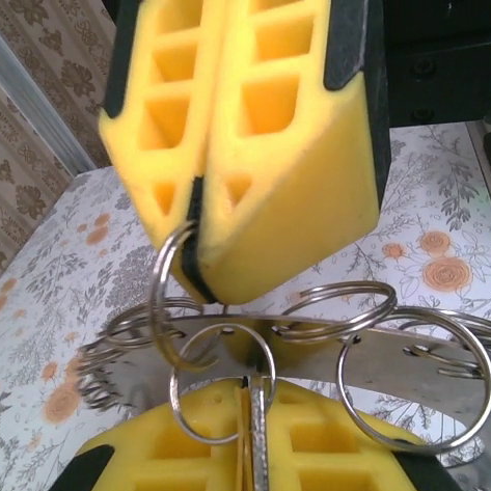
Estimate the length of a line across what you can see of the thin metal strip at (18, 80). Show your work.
Real size ≈ 5.5 cm
Edges: (5, 91), (28, 73)
Size in pixels = √((28 − 5)² + (91 − 73)²) = 29 px
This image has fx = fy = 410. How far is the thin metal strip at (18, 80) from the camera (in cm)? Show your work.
Depth = focal length × real size / size in pixels = 410 × 5.5 / 29 = 77.8 cm
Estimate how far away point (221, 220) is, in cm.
6.1
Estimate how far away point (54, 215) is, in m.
0.75
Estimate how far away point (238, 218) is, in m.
0.06
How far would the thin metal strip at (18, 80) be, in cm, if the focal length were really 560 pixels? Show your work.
Depth = focal length × real size / size in pixels = 560 × 5.5 / 29 = 106.2 cm
